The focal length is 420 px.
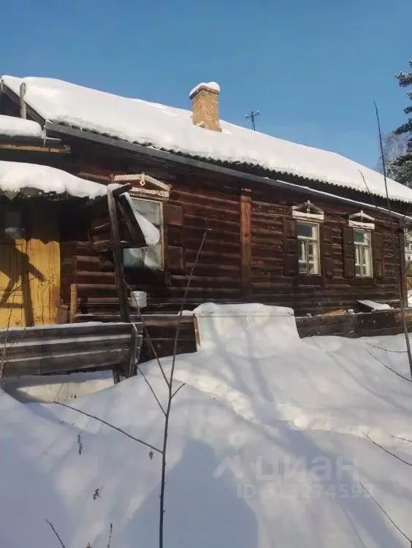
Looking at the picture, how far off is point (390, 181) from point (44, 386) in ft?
42.8

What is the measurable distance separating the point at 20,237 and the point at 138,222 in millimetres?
1989

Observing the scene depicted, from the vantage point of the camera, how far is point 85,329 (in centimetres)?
455

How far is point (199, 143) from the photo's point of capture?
26.3ft

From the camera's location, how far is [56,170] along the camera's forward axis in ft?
18.2

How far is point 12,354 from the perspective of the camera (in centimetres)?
403

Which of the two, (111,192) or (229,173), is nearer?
(111,192)

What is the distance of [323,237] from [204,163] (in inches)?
172

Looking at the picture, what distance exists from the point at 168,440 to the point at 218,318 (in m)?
3.25

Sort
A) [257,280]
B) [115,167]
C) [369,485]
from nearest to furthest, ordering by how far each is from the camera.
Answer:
[369,485], [115,167], [257,280]

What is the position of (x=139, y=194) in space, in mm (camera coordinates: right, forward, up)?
(-1187, 7457, 1407)

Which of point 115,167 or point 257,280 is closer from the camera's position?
point 115,167

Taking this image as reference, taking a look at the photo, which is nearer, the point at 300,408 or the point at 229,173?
the point at 300,408

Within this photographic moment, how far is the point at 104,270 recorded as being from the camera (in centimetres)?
713

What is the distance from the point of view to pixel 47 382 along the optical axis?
4.56 meters

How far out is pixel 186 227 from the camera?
8.21 metres

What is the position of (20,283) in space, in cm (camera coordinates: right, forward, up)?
(-276, 626, -15)

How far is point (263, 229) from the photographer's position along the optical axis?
373 inches

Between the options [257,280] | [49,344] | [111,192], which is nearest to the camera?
[49,344]

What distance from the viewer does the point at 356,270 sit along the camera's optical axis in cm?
1186

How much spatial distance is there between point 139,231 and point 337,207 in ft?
23.4

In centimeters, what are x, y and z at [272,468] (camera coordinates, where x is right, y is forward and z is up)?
(48, 302, -140)

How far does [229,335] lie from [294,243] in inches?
176
